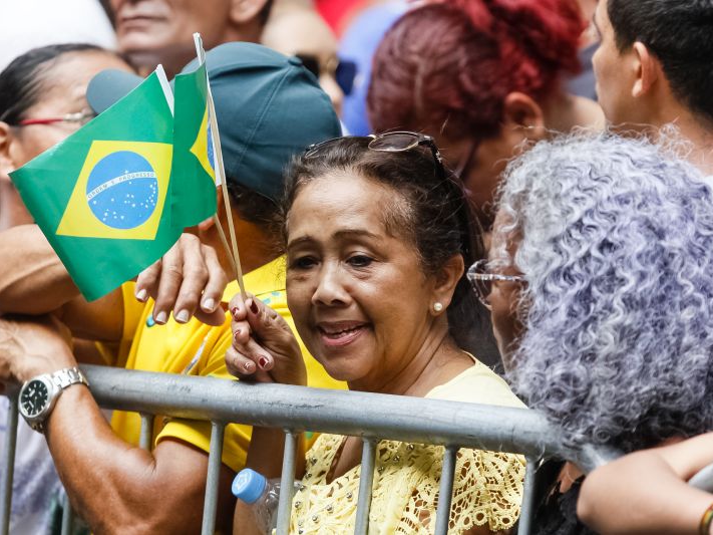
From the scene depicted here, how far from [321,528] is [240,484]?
202 millimetres

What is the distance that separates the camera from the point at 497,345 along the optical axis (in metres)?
5.96

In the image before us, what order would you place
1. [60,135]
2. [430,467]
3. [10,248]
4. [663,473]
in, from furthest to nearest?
[60,135], [10,248], [430,467], [663,473]

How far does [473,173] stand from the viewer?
7.84m

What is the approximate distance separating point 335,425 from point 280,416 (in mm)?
188

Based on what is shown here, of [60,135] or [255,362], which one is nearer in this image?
[255,362]

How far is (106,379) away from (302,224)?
1.77 ft

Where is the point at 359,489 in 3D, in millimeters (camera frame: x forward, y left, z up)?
(4590, -5, -396)

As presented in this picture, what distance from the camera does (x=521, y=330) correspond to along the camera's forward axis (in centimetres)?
507

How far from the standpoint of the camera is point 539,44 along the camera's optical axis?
25.5 feet

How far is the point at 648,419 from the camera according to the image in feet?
13.1

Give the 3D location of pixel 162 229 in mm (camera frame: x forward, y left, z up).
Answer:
(4994, 376, 74)

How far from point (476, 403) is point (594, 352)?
534 millimetres

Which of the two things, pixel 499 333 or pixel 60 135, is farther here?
pixel 60 135

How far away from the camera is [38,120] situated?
8.05 meters

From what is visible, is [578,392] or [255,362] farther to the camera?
[255,362]

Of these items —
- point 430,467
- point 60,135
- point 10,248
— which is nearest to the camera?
point 430,467

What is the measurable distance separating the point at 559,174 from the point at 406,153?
3.37ft

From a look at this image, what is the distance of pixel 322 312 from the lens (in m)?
5.02

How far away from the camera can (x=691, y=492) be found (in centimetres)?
343

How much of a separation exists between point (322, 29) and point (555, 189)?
4.77 meters

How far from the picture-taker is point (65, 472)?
17.0ft

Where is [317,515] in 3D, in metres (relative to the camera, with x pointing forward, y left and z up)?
(4.75, 0.07, -0.46)
